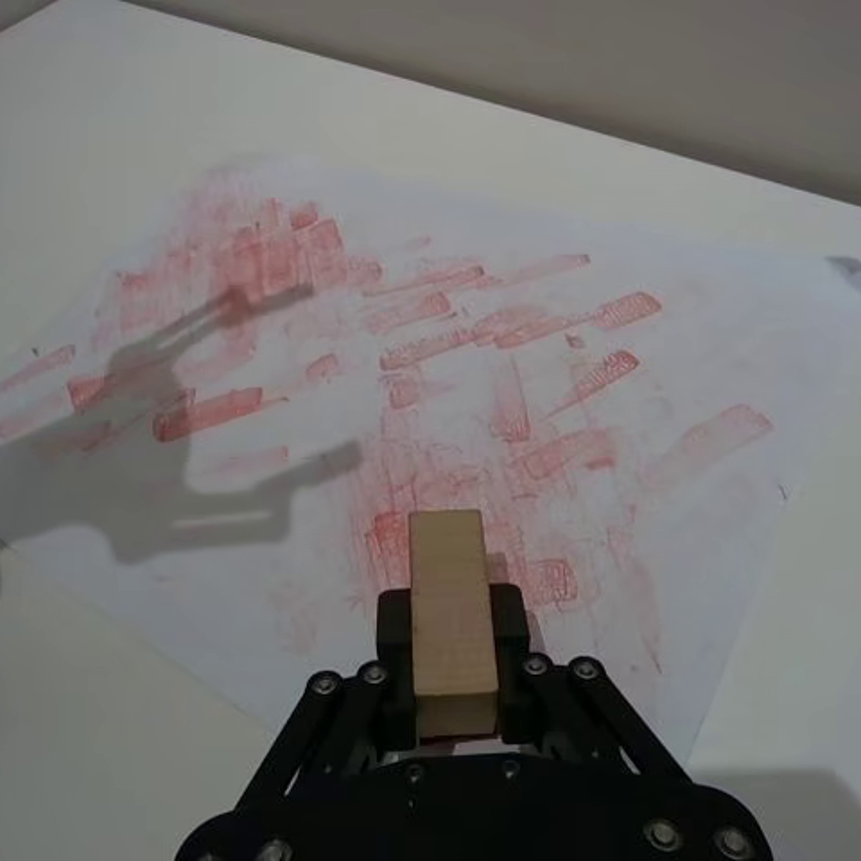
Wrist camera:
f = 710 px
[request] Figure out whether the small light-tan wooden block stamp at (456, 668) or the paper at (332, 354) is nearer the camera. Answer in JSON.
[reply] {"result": "small light-tan wooden block stamp"}
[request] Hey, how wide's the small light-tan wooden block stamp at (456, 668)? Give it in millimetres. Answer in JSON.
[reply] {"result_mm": 17}
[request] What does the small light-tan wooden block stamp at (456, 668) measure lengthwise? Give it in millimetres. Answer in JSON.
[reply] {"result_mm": 50}
